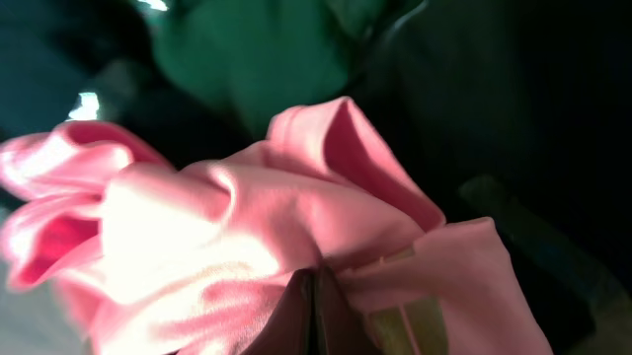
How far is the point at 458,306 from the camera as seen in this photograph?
94 millimetres

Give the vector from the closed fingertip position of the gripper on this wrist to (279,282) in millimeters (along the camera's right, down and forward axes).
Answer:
(-10, -3, 2)

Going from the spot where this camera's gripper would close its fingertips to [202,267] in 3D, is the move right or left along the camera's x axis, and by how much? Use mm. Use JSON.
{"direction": "left", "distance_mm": 35}

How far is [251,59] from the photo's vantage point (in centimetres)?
12.1

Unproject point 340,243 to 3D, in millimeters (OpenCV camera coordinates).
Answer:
(8, 20, 96)

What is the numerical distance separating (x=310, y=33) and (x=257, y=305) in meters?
0.094

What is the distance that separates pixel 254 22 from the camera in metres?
0.117

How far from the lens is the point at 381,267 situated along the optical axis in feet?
0.313

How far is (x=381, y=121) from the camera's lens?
12.1 cm

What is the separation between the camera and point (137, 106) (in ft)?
0.411

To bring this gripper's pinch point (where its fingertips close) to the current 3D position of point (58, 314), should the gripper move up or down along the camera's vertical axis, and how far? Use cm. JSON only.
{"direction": "down", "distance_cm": 4.9}

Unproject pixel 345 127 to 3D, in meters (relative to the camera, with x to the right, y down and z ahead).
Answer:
(0.011, -0.016, 0.106)

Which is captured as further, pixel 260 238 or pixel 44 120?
pixel 44 120

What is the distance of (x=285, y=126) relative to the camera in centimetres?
10.8

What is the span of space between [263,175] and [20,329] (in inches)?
8.36

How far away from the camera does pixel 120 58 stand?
12.5cm

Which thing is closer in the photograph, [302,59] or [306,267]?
[306,267]

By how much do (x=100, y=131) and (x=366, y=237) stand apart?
3.92 inches

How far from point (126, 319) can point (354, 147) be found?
0.326 ft

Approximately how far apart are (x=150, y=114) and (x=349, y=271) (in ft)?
0.316

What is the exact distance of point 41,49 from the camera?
0.117 meters

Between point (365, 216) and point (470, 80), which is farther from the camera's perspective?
point (470, 80)

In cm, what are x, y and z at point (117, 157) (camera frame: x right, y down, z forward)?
(-6.8, -0.7, 11.1)

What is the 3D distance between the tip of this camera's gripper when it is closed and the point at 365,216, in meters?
0.028

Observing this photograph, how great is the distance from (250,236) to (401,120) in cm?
7.0
